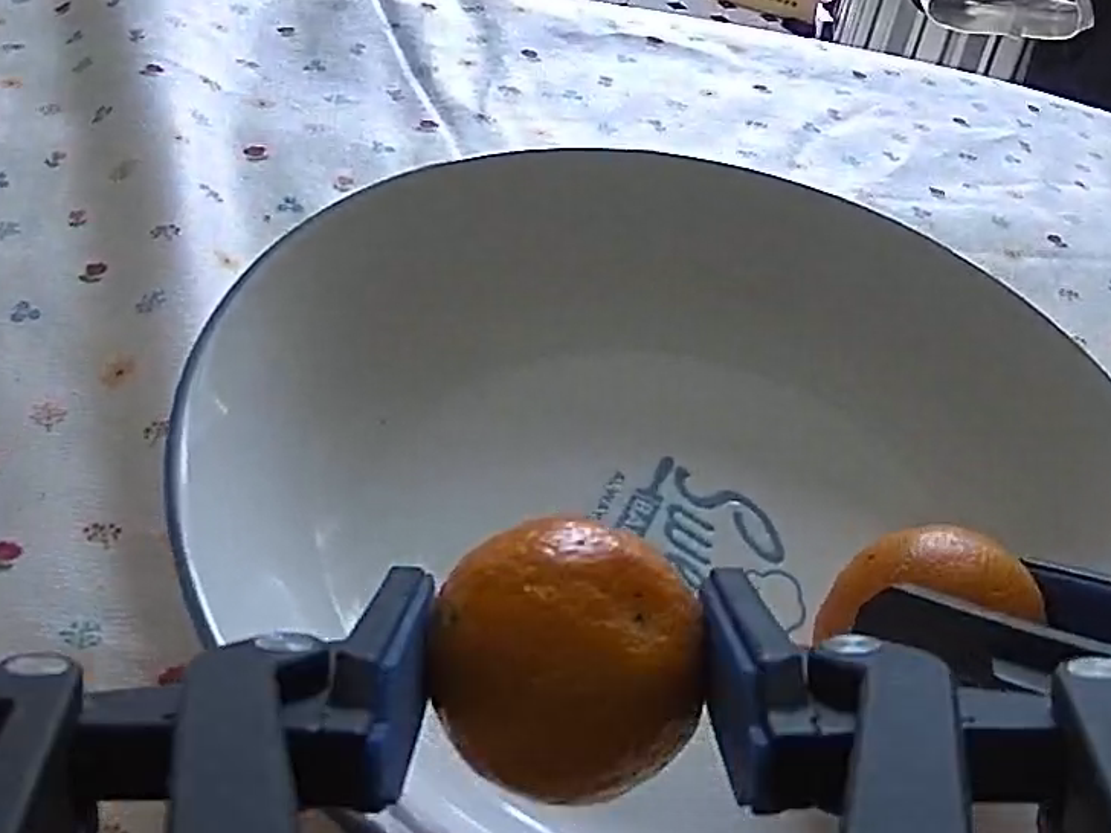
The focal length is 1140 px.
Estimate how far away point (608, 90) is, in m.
0.395
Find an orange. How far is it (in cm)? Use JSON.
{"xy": [563, 675], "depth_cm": 12.1}
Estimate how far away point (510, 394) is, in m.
0.248
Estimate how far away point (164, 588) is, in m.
0.200
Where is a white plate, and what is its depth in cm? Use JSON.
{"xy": [757, 371], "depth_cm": 26.9}
